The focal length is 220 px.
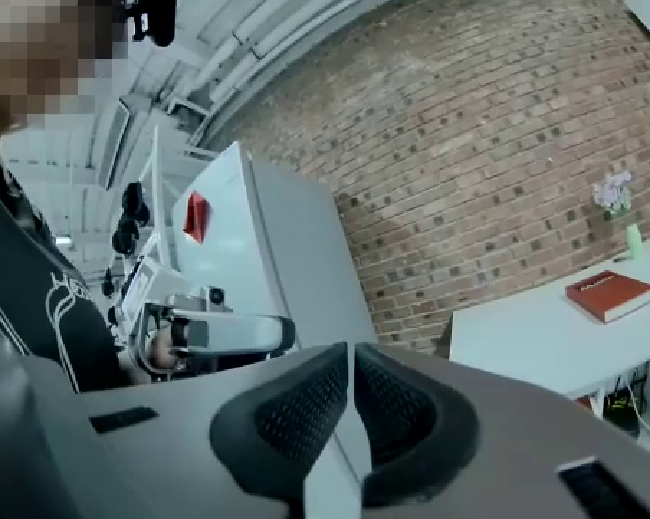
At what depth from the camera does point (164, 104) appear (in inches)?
54.50

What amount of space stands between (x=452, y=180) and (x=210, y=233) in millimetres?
1008

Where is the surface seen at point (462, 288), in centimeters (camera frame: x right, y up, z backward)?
(61.8, -14.4, -87.0)

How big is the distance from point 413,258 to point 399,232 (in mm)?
144

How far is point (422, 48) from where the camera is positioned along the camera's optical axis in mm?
769

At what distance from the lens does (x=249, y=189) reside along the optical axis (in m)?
0.603

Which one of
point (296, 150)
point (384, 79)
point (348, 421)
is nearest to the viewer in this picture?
point (348, 421)

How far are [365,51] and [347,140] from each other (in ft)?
2.008

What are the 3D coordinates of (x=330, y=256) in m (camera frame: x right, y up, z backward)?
(0.020, 0.011, -0.889)

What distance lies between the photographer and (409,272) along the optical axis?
0.996 m

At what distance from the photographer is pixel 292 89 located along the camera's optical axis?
1245mm

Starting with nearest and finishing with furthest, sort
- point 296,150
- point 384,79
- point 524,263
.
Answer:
point 524,263 → point 384,79 → point 296,150

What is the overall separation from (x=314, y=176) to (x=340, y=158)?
192 millimetres

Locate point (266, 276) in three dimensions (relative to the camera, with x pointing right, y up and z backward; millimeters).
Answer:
(-156, -47, -581)

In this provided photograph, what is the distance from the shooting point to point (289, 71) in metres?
1.245

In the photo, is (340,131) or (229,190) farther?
(340,131)

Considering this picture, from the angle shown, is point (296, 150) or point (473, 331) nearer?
point (473, 331)

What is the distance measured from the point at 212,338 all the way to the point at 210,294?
0.087 m

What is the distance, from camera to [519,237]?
2.324 ft

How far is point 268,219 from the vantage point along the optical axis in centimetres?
64.3

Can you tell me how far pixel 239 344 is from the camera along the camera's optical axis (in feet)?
0.483

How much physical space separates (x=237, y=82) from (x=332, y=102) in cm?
79.4

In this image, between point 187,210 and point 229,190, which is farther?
point 187,210
